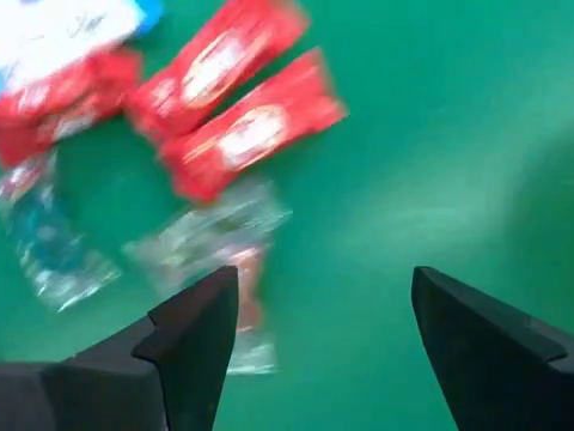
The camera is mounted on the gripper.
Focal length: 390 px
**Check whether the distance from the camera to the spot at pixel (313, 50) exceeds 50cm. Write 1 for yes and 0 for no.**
0

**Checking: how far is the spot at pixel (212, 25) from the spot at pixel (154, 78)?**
3.7cm

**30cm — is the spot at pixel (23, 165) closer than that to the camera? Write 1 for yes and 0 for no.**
1

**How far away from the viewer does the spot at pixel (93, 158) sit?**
19.7cm

